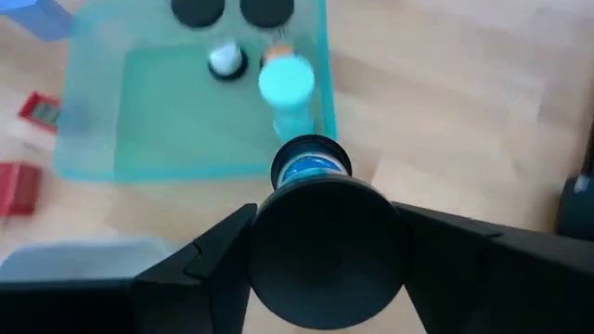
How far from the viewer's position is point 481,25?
1.139 ft

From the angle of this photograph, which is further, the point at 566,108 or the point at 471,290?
the point at 566,108

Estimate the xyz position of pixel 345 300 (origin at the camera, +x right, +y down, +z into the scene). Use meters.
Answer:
(0.014, 0.039, 0.087)

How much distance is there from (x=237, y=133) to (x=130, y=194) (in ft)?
0.43

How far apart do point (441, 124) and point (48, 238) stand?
1.433 feet

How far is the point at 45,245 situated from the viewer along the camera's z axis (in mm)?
236

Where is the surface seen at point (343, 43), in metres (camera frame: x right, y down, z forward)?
(0.056, -0.144, 0.352)

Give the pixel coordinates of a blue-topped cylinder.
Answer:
(311,169)

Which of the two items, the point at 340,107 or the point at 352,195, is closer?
the point at 352,195

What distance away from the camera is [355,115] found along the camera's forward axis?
331 mm

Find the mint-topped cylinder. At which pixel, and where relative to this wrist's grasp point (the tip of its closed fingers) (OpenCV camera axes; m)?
[289, 85], offset (-0.016, -0.081, 0.125)

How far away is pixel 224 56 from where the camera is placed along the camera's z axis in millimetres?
313

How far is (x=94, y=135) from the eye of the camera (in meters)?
0.34

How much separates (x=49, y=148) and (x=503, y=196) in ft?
1.62

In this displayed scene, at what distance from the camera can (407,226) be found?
0.282 feet

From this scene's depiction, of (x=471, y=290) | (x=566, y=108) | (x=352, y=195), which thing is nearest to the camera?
(x=471, y=290)

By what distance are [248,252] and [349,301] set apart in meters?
0.03

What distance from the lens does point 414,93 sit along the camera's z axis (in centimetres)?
33.2

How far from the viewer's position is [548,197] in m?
0.30
